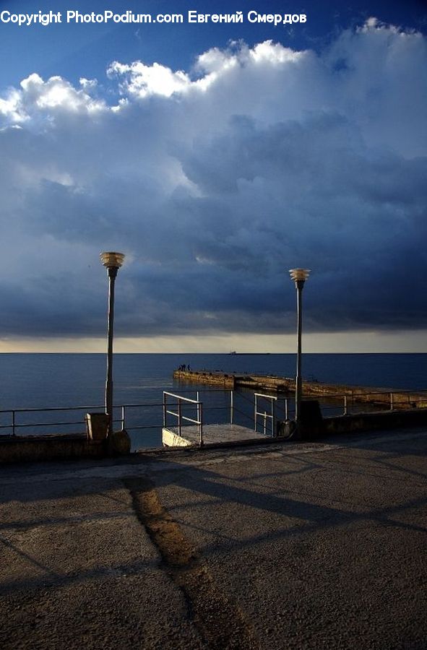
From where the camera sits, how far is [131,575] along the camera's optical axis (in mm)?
4219

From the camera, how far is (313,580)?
13.6 ft

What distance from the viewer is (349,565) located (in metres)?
4.43

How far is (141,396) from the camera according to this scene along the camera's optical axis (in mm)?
73750

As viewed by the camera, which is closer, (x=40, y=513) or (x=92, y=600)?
(x=92, y=600)

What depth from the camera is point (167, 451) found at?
9938 mm

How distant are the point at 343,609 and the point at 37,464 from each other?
6.63 metres

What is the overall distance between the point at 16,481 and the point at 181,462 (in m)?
2.93

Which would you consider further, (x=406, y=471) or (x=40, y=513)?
(x=406, y=471)

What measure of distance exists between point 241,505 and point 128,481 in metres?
2.15

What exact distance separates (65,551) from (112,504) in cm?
154

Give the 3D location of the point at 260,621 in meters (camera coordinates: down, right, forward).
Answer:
(2.28, 0.36, 3.51)

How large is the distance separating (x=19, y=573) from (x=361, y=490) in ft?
15.8

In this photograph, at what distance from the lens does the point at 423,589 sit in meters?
3.99

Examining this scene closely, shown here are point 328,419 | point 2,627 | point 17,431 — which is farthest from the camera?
point 17,431

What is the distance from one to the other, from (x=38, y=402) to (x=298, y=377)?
6001cm

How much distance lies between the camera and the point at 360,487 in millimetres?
7043

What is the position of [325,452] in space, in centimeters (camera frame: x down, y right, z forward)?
(271, 238, 970)

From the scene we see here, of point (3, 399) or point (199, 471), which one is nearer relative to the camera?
point (199, 471)

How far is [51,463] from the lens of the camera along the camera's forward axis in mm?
8750

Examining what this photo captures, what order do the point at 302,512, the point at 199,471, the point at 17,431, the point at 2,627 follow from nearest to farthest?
the point at 2,627, the point at 302,512, the point at 199,471, the point at 17,431

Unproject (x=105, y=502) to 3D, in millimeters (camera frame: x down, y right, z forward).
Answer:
(2474, -1512, 6371)

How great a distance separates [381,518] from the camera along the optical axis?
5695mm
